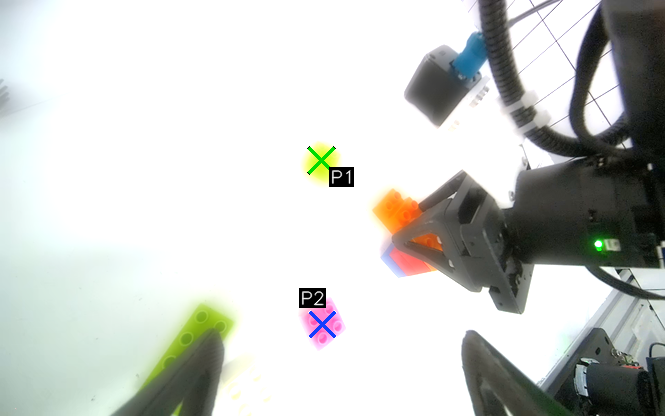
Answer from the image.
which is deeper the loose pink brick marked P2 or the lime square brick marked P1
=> The lime square brick.
